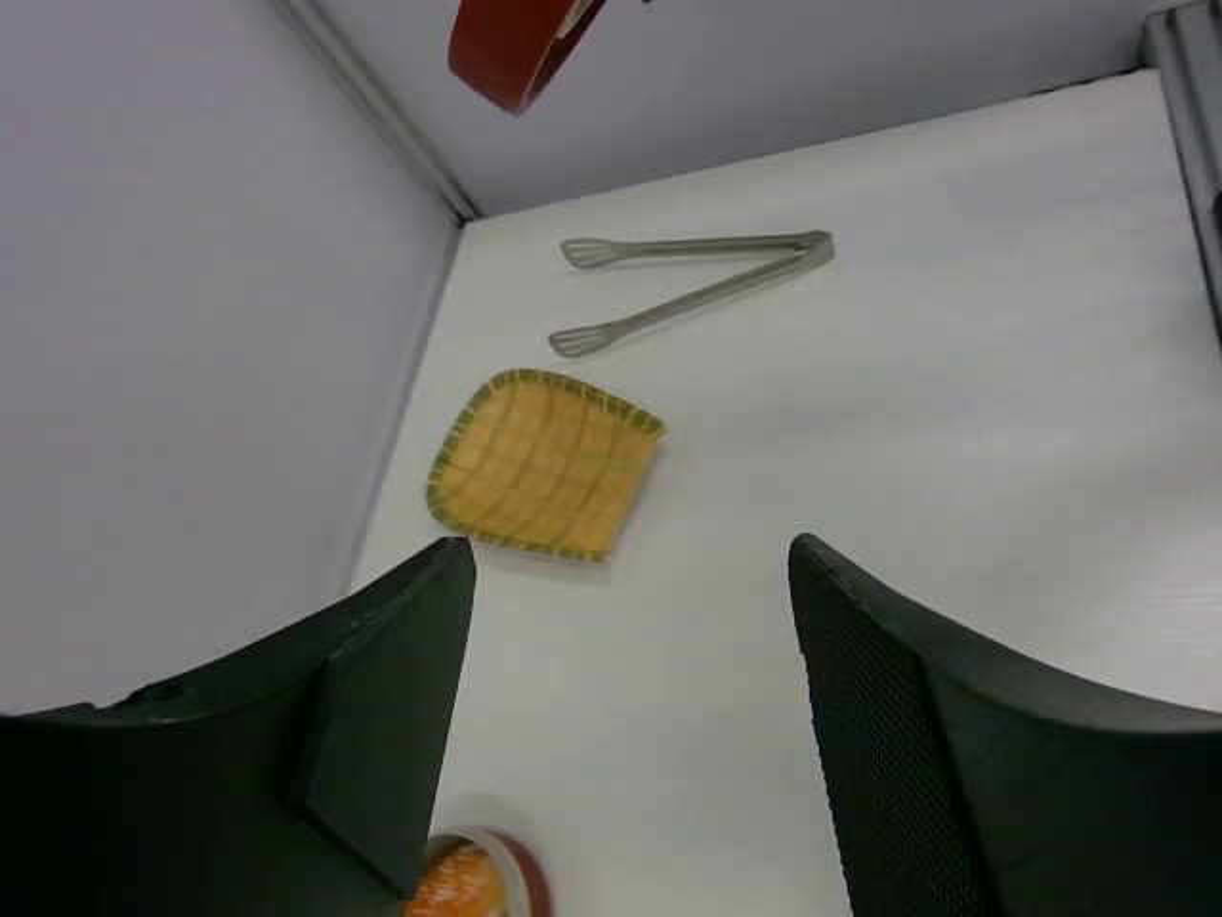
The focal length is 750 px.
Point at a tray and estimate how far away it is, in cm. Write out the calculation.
Position in the image: (545, 465)
Edge pixels: (505, 547), (580, 380)
Span in the image = sqrt((580 - 505)**2 + (547 - 380)**2) = 183 px
Physical span ~ 16.3 cm
Distance = focal length * physical span / span in the image = 750 * 16.3 / 183 = 66.8 cm
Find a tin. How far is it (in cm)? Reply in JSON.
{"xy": [501, 870], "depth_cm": 47.9}
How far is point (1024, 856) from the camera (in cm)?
6.2
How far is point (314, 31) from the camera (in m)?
0.726
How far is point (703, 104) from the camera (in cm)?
76.6
